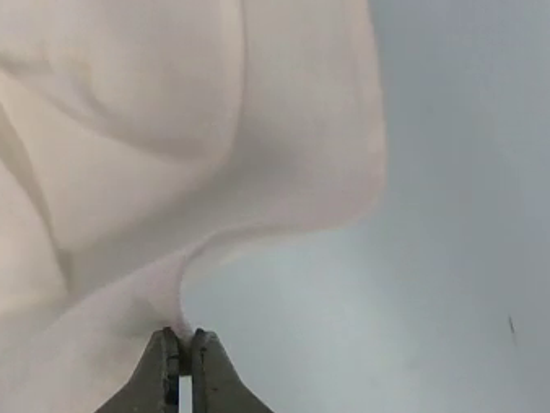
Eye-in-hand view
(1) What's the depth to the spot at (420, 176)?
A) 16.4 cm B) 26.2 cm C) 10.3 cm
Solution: B
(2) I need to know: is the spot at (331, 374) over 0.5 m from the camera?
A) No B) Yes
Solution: A
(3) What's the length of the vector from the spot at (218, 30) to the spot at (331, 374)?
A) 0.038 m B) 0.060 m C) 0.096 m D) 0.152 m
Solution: D
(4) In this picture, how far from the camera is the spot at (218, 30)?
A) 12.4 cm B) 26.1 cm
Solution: B
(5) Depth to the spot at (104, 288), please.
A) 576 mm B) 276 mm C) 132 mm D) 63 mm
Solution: B
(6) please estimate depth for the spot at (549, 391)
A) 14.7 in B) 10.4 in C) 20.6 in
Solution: B
